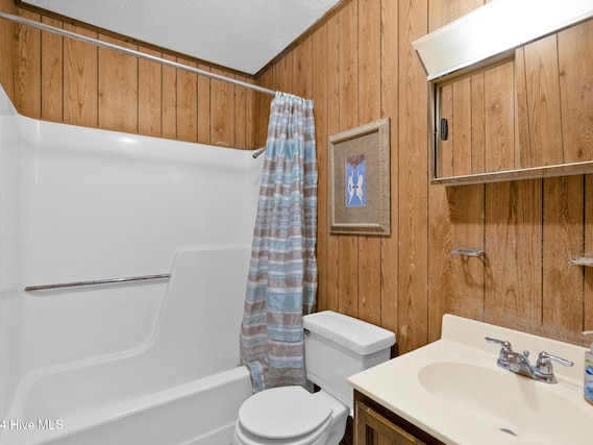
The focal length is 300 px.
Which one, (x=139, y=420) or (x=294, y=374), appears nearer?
(x=139, y=420)

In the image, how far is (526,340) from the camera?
967 mm

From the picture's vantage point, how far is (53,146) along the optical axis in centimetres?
178

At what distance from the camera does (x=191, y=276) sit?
215cm

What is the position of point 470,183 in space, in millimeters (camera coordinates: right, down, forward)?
(649, -144, 1118)

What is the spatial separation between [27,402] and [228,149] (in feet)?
6.16

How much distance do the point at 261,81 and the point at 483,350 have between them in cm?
238

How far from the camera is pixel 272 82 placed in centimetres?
235

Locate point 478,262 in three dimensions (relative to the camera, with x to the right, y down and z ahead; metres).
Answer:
(0.68, 0.15, 1.11)

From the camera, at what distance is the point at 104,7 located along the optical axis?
5.84 ft

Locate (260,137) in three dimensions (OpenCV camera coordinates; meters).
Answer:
(-0.30, -0.72, 2.55)

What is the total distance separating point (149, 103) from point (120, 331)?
156cm

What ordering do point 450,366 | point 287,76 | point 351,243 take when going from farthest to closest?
point 287,76, point 351,243, point 450,366

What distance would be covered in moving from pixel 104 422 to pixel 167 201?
1291mm

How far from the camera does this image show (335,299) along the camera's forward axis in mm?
1730

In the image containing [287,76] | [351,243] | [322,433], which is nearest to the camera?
[322,433]

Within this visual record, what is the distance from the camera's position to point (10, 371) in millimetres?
1433

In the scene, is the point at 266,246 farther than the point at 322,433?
Yes

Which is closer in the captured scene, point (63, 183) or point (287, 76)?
point (63, 183)

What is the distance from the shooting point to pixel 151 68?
2.17m

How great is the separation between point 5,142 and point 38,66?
798 millimetres

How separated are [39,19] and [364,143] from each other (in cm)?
210

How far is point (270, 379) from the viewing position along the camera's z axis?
1686mm
